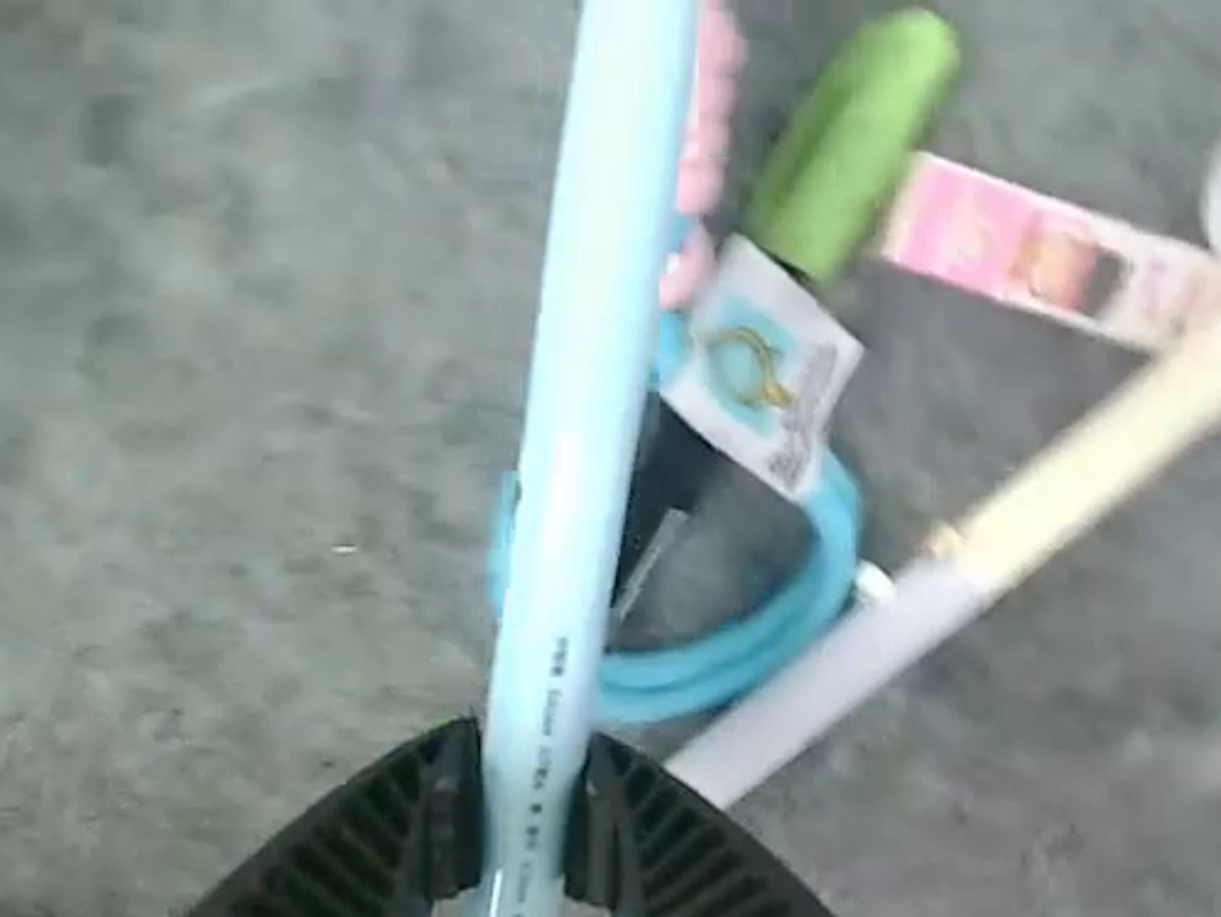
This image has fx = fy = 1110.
Q: What would a ruler say the pink tag is, lengthwise? Reply in plain English.
A: 0.050 m or so.
Q: which is nearer, the green marker or the light blue pen at (587,467)
Reply in plain English.
A: The light blue pen is closer.
Q: From where this photo was taken, how far away is the cream pen at (1050,506)? Reply in plain English.
A: Estimated at 0.171 m.
